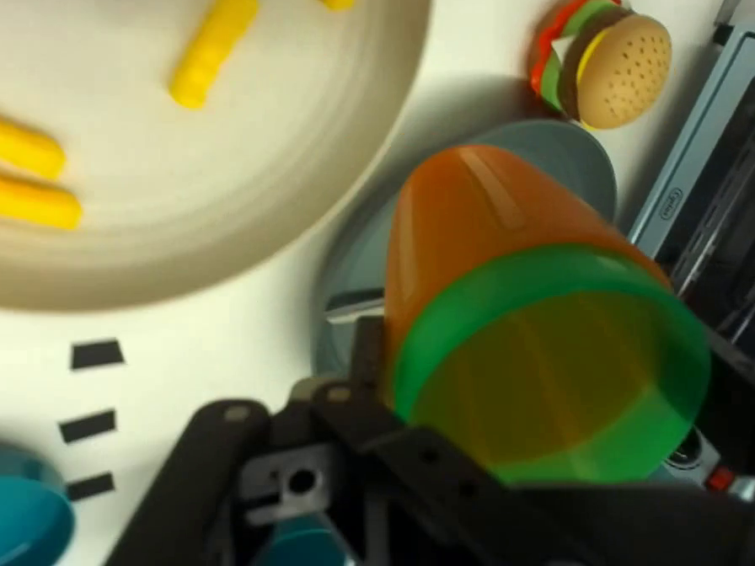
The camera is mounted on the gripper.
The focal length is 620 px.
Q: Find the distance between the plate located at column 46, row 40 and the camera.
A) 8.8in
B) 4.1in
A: A)
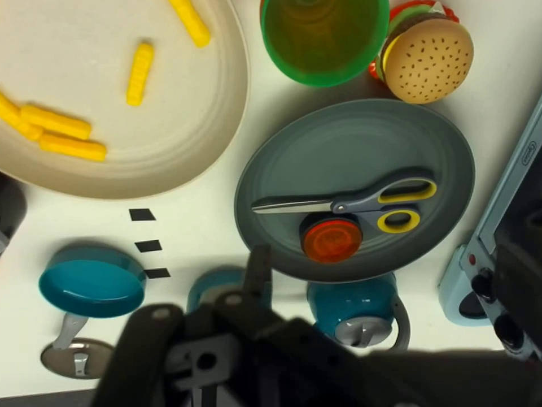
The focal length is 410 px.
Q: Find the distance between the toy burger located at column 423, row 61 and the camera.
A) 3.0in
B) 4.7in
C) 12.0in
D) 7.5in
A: C)
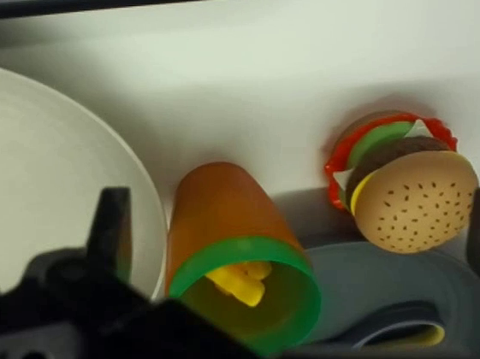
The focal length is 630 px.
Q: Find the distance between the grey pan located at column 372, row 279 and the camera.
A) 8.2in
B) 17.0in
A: B)
